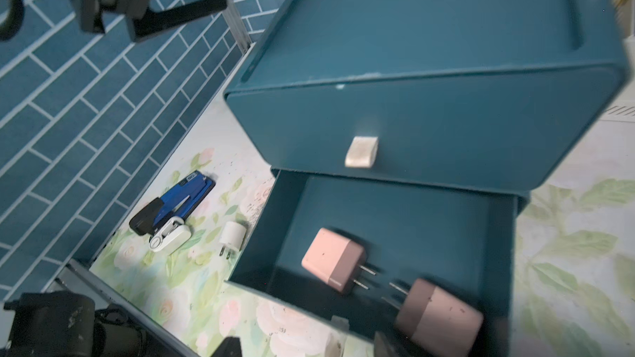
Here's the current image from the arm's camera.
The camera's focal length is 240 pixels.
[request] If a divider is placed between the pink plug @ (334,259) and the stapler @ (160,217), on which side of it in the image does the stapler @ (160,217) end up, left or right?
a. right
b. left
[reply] b
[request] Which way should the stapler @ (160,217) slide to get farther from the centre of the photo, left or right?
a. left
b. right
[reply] a
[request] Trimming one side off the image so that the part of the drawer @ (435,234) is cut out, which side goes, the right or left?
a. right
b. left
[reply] a
